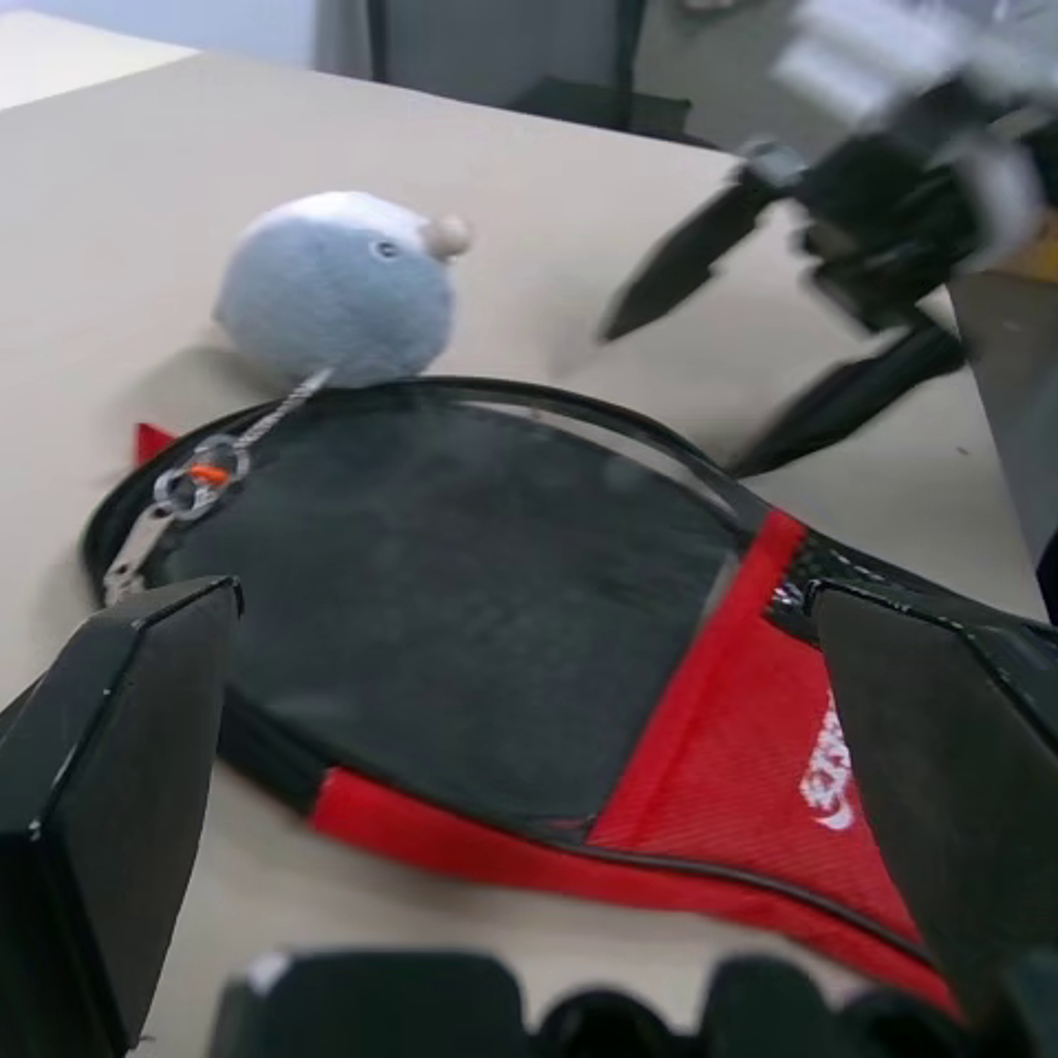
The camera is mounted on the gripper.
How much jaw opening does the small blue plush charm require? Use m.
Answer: 0.075 m
